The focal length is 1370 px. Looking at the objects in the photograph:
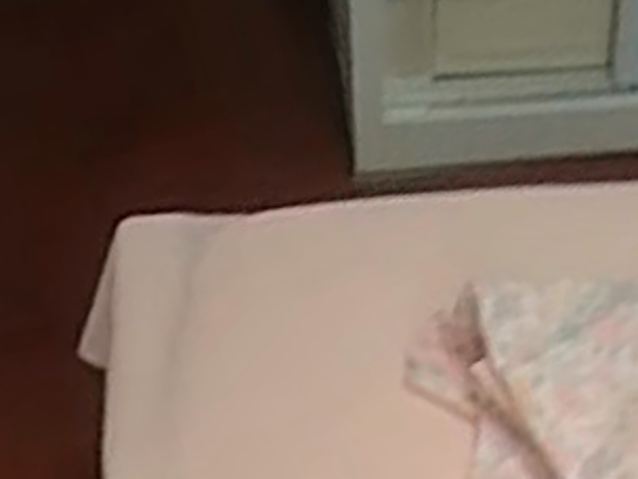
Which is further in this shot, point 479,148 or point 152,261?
point 479,148

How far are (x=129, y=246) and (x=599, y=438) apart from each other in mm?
462

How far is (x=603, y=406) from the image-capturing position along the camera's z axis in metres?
0.941

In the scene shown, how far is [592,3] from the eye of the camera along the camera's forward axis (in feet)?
6.040

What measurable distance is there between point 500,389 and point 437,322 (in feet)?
0.271

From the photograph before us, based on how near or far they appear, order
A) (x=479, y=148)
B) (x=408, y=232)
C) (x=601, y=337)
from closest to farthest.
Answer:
(x=601, y=337), (x=408, y=232), (x=479, y=148)

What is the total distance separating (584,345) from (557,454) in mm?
81

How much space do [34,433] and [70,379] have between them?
7.7cm

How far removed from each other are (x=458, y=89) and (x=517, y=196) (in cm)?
69.2

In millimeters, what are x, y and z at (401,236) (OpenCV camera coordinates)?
(70, -3, 1151)

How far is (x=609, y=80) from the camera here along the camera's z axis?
186.9 centimetres

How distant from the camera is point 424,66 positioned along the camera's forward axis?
6.088 feet

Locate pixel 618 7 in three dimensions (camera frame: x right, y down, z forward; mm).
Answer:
(399, -309, 1814)

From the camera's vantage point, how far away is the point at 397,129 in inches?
74.06

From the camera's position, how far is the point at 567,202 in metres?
1.184

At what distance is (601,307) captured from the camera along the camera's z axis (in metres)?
0.978

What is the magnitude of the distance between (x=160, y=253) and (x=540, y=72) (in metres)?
0.841

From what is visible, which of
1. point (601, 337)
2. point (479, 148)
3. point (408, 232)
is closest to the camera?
point (601, 337)

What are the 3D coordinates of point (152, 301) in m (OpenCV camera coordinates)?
(-0.141, 0.053, 1.173)

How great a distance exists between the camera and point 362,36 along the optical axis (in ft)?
5.938

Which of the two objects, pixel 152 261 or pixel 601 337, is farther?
pixel 152 261

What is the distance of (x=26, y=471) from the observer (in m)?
1.631

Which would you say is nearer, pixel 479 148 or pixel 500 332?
pixel 500 332
